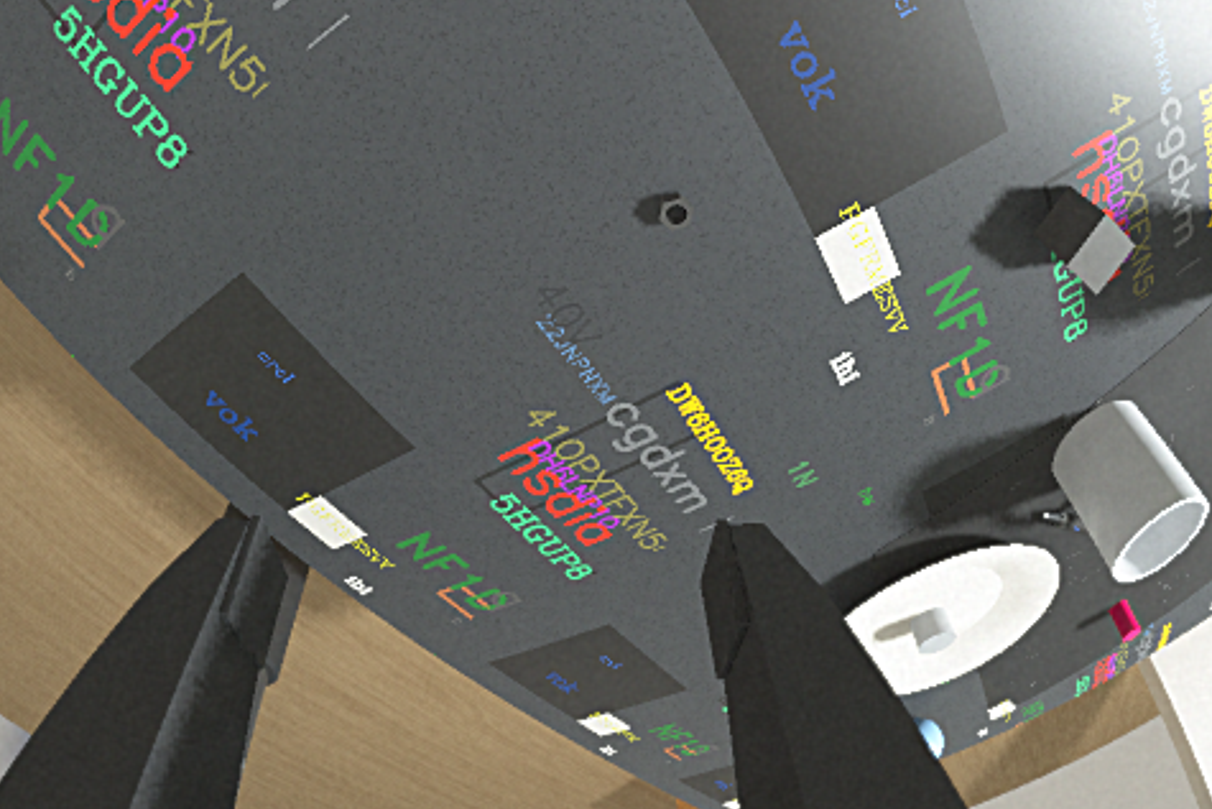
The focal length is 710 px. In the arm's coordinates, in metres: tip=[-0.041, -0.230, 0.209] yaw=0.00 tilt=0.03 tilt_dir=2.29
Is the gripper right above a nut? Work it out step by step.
Nut: pixel (674, 220)
Where the gripper would land: (527, 153)
Error right in the picture ≈ 0.059 m
Error up in the picture ≈ -0.028 m
Picture right, in the arm's axes = (cos(yaw), sin(yaw)) = (cos(0.00), sin(0.00)) = (1.000, 0.000)
Picture up, in the arm's axes = (-sin(yaw), cos(yaw)) = (0.000, 1.000)
Move = error right × picture right + error up × picture up = 0.059 × (1.000, 0.000) + (-0.028) × (0.000, 1.000) = (0.059, -0.028) m
Goal = tip + move = (-0.041, -0.230) + (0.059, -0.028) = (0.018, -0.258) m
Length of the move = √(0.059² + (-0.028)²) = 0.065 m
Lined up (within 0.02 m)? 0.065 ≥ 0.02, so no
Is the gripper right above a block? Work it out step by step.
Block: pixel (1085, 238)
Where the gripper would land: (527, 153)
Error right in the picture ≈ 0.249 m
Error up in the picture ≈ -0.015 m
Picture right, in the arm's axes = (cos(yaw), sin(yaw)) = (cos(0.00), sin(0.00)) = (1.000, 0.000)
Picture up, in the arm's axes = (-sin(yaw), cos(yaw)) = (0.000, 1.000)
Move = error right × picture right + error up × picture up = 0.249 × (1.000, 0.000) + (-0.015) × (0.000, 1.000) = (0.249, -0.015) m
Goal = tip + move = (-0.041, -0.230) + (0.249, -0.015) = (0.208, -0.245) m
Length of the move = √(0.249² + (-0.015)²) = 0.249 m
Lined up (within 0.02 m)? 0.249 ≥ 0.02, so no
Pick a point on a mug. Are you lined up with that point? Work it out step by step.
Mug: pixel (1129, 491)
Where the gripper would land: (527, 153)
Error right in the picture ≈ 0.336 m
Error up in the picture ≈ -0.152 m
Picture right, in the arm's axes = (cos(yaw), sin(yaw)) = (cos(0.00), sin(0.00)) = (1.000, 0.000)
Picture up, in the arm's axes = (-sin(yaw), cos(yaw)) = (0.000, 1.000)
Move = error right × picture right + error up × picture up = 0.336 × (1.000, 0.000) + (-0.152) × (0.000, 1.000) = (0.336, -0.152) m
Goal = tip + move = (-0.041, -0.230) + (0.336, -0.152) = (0.295, -0.382) m
Length of the move = √(0.336² + (-0.152)²) = 0.369 m
Lined up (within 0.02 m)? 0.369 ≥ 0.02, so no
